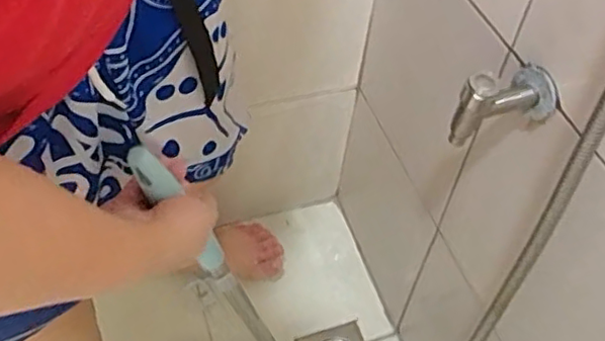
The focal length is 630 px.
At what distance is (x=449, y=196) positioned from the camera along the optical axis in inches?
30.13

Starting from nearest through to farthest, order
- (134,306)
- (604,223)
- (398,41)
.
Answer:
(604,223) → (398,41) → (134,306)

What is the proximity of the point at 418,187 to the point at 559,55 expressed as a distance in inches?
13.75

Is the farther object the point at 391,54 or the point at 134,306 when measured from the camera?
the point at 134,306

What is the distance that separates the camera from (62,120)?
420mm

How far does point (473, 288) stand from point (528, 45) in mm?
326

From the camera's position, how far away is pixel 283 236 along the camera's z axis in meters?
1.11

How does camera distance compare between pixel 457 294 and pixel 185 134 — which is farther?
pixel 457 294

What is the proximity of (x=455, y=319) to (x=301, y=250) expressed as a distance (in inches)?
13.47

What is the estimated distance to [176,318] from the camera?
1.00m

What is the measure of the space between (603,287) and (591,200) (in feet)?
0.25

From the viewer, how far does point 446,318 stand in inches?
33.65

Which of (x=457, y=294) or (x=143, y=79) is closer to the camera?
(x=143, y=79)

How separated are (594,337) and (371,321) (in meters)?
0.49

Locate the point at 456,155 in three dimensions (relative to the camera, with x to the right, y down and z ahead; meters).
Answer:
(0.181, -0.019, 0.738)

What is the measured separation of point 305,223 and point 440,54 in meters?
0.50

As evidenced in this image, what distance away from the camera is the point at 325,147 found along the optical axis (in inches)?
41.30

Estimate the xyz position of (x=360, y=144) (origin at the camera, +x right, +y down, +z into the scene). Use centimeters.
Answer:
(9.4, -4.4, 101.1)

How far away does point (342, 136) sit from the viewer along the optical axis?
1037 mm

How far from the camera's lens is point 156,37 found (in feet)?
1.48

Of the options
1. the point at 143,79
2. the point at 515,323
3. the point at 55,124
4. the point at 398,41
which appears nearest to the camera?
the point at 55,124

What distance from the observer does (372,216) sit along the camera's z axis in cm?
103.3

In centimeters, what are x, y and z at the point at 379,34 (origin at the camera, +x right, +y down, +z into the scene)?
(10.5, -18.3, 83.5)
